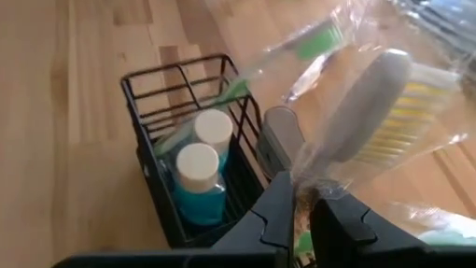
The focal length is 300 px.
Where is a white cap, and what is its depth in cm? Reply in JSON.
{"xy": [197, 162], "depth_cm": 16.5}
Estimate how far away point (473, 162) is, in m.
0.34
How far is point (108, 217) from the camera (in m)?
0.23
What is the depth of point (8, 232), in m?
0.21
